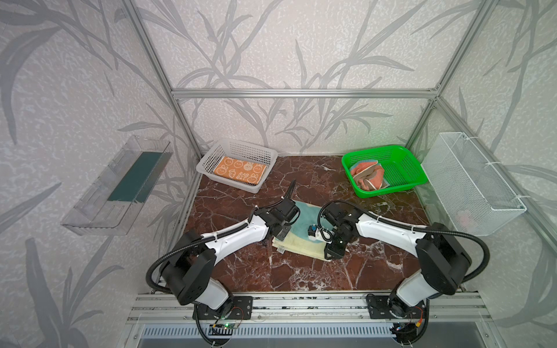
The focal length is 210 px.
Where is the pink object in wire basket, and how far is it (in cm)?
(462, 217), 75.5 cm
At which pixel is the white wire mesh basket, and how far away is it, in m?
(456, 165), 0.717 m
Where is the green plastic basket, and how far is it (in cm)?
(403, 170), 115.9 cm
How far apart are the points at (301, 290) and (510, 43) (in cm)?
107.6
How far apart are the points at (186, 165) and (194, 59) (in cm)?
53.0
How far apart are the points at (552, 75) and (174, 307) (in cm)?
135.5
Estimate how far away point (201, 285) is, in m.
0.453
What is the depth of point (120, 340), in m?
0.700
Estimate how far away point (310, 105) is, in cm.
104.6
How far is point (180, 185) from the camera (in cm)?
107.7
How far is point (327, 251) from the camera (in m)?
0.747
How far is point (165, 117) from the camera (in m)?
0.961
